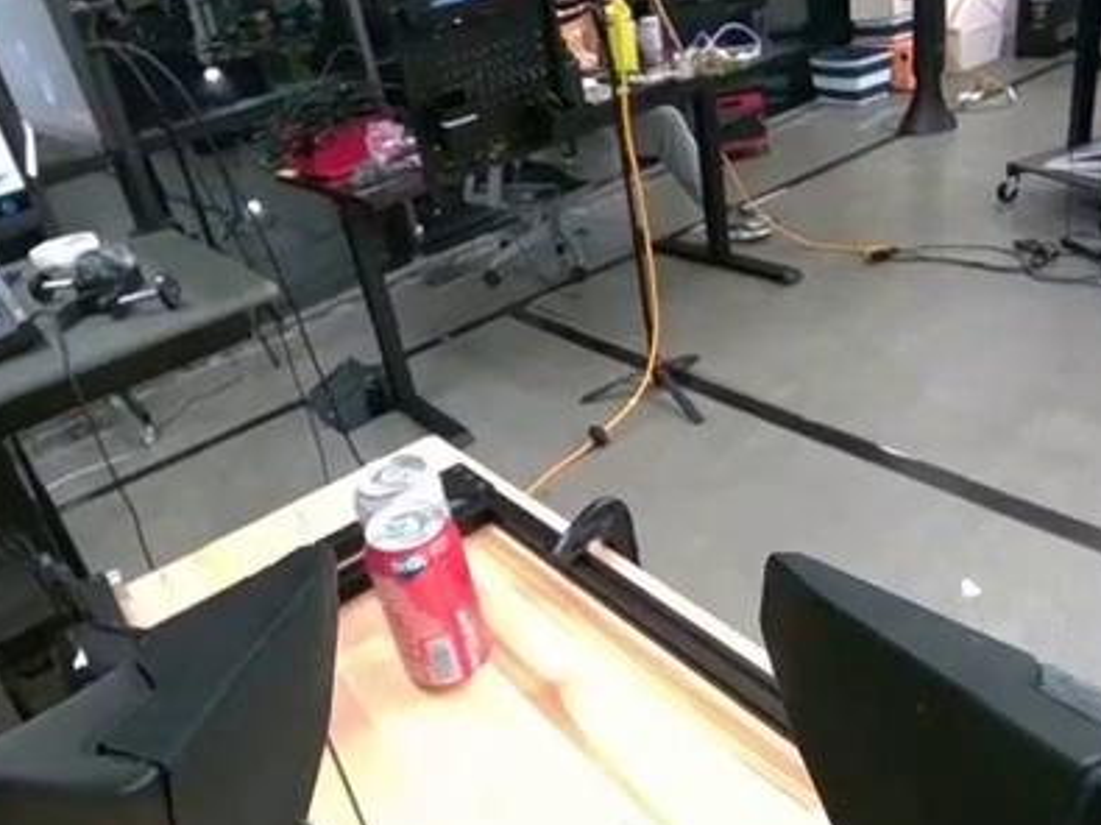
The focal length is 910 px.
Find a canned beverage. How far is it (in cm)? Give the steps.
Location: (419, 567)
Edge pixels: (395, 504), (462, 681)
Apparent span = √((462 - 395)² + (681 - 504)²) = 189 px
Physical span ≈ 13.2 cm
Depth = focal length · physical span / apparent span = 910 · 13.2 / 189 = 63.6 cm
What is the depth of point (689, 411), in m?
2.609
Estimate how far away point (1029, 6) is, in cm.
496.2
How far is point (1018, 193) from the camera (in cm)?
350.7
